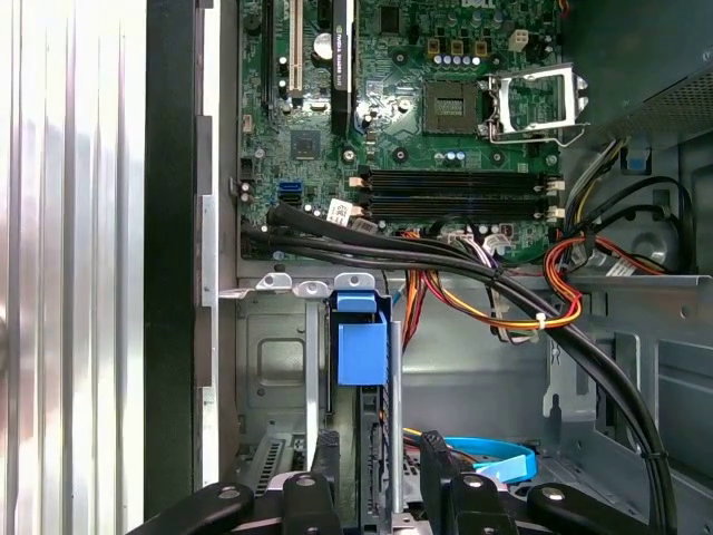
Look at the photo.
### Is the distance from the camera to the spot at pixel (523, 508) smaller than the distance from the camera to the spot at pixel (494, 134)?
yes

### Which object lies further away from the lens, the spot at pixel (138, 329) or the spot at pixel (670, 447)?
the spot at pixel (138, 329)

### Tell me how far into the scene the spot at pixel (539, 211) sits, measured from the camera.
33.3 cm

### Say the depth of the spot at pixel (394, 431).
19.9 cm

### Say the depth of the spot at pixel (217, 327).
17.7 cm

